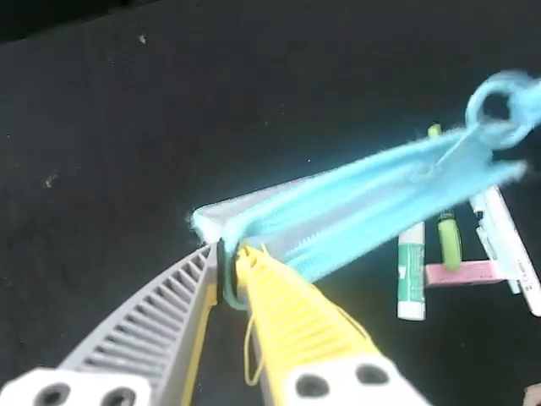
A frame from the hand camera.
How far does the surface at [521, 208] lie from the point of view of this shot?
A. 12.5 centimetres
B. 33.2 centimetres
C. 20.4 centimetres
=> B. 33.2 centimetres
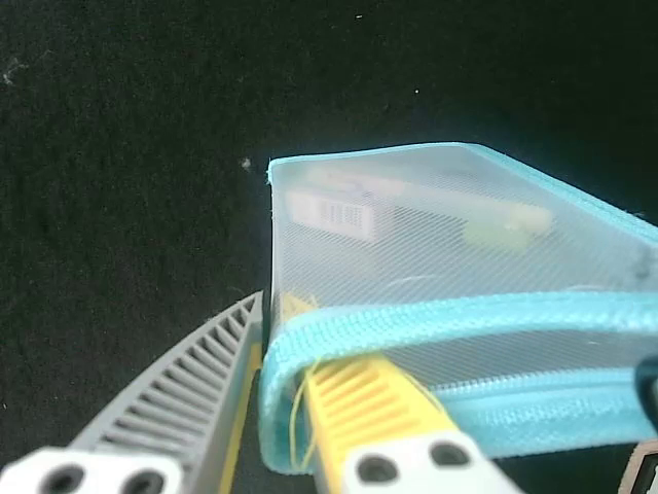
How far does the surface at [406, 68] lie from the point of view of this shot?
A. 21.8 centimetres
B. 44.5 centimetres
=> A. 21.8 centimetres
